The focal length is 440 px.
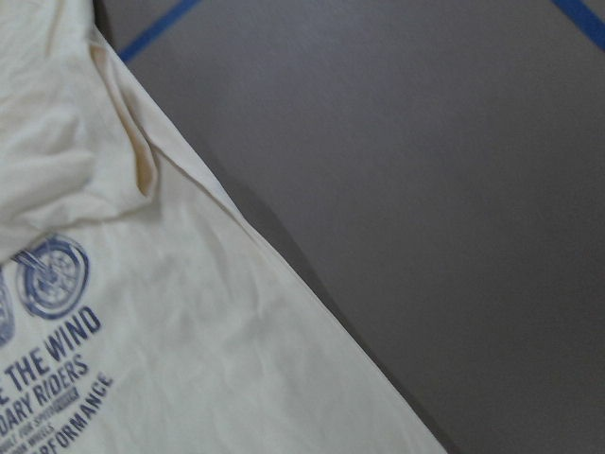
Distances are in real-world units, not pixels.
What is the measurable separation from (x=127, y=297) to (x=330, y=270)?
0.399ft

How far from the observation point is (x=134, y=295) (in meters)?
0.255

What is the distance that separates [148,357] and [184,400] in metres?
0.032

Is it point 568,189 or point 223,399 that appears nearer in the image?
point 568,189

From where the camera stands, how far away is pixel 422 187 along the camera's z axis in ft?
0.737

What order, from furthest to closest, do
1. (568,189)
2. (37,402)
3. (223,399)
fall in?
1. (37,402)
2. (223,399)
3. (568,189)

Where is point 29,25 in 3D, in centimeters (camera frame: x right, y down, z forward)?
(-18.2, -13.3, 28.8)

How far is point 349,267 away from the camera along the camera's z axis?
229mm

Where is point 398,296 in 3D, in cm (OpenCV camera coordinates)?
(4.8, 3.6, 22.1)

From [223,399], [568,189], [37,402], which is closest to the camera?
[568,189]

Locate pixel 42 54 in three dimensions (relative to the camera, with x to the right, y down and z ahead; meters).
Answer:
(-0.170, -0.111, 0.283)

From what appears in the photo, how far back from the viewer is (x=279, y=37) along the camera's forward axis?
0.834ft

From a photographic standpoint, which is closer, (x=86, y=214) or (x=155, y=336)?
(x=155, y=336)

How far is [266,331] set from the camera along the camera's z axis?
0.234m

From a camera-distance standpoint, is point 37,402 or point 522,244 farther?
point 37,402

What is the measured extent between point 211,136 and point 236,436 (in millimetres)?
167

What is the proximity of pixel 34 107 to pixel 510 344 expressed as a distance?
315mm

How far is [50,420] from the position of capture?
25.6cm

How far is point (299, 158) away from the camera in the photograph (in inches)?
9.55

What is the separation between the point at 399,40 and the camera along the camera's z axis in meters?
0.236

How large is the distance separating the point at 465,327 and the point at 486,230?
0.159 ft

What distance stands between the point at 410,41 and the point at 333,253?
0.398 feet

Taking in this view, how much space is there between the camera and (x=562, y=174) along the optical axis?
209mm
